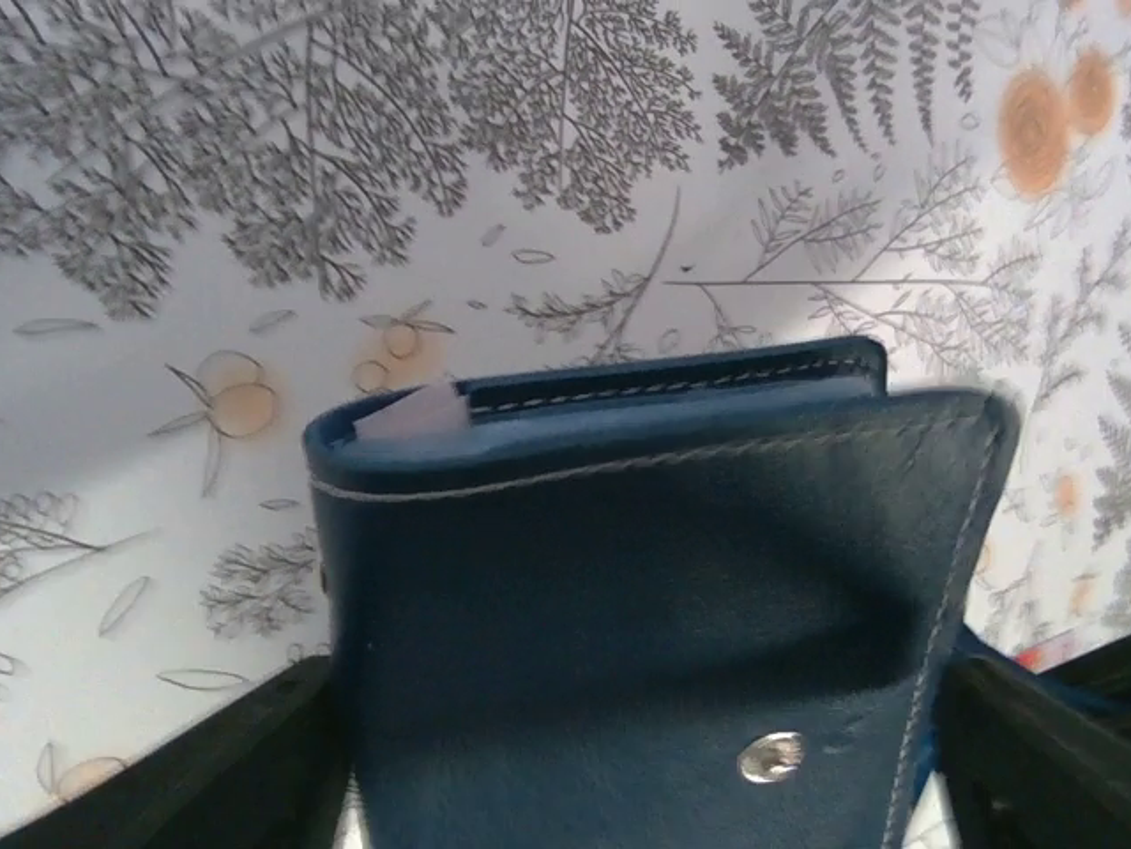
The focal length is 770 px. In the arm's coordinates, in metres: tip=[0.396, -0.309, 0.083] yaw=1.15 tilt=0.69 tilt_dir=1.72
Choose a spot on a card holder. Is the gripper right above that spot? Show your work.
Card holder: pixel (649, 566)
Spot straight below the gripper: (648, 699)
Error right in the picture: about -0.005 m
Error up in the picture: about 0.019 m
Picture right, in the arm's axes = (cos(yaw), sin(yaw)) = (cos(1.15), sin(1.15)) = (0.408, 0.913)
Picture up, in the arm's axes = (-sin(yaw), cos(yaw)) = (-0.913, 0.408)
Move = error right * picture right + error up * picture up = -0.005 * (0.408, 0.913) + 0.019 * (-0.913, 0.408) = (-0.019, 0.003) m
New position = tip + move = (0.396, -0.309) + (-0.019, 0.003) = (0.377, -0.306) m
Distance to move = sqrt((-0.019)^2 + 0.003^2) = 0.019 m
Lined up (within 0.02 m)? 0.019 < 0.02, so yes
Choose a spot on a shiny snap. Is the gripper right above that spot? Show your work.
Shiny snap: pixel (769, 761)
Spot straight below the gripper: (648, 699)
Error right in the picture: about 0.015 m
Error up in the picture: about -0.011 m
Picture right, in the arm's axes = (cos(yaw), sin(yaw)) = (cos(1.15), sin(1.15)) = (0.408, 0.913)
Picture up, in the arm's axes = (-sin(yaw), cos(yaw)) = (-0.913, 0.408)
Move = error right * picture right + error up * picture up = 0.015 * (0.408, 0.913) + (-0.011) * (-0.913, 0.408) = (0.016, 0.009) m
New position = tip + move = (0.396, -0.309) + (0.016, 0.009) = (0.412, -0.300) m
Distance to move = sqrt(0.016^2 + 0.009^2) = 0.018 m
Lined up (within 0.02 m)? 0.018 < 0.02, so yes
